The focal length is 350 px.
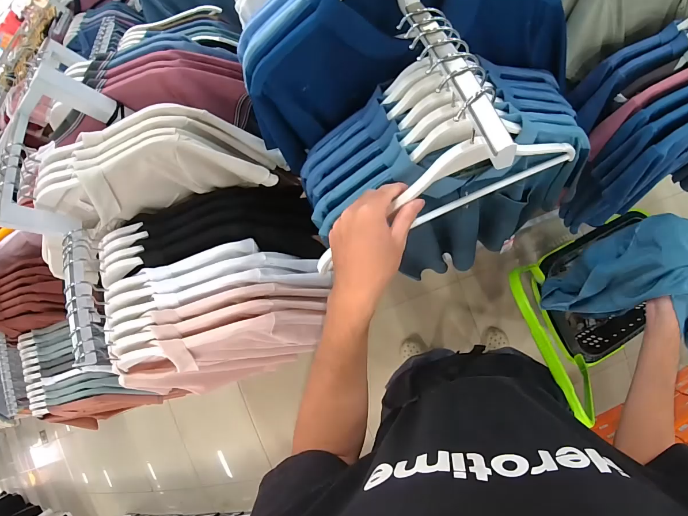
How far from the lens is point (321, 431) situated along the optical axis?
1.200ft

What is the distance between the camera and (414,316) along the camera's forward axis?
148.4 centimetres

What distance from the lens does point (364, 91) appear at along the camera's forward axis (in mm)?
452

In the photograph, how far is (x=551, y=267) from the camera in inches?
37.75

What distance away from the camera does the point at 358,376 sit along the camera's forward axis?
372 mm

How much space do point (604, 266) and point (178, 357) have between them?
0.722 meters

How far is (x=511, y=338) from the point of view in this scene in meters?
1.321

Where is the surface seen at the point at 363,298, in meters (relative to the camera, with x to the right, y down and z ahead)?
(0.020, 0.041, 0.353)

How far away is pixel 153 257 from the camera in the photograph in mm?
522

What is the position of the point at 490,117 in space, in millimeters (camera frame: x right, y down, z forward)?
(109, -114, 244)

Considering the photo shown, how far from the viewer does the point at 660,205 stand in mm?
1199

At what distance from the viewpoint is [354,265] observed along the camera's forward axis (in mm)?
359

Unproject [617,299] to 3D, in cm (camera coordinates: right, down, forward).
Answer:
(44.3, 5.7, 44.5)

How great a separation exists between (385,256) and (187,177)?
1.236 ft

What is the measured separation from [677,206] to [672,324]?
1512 mm
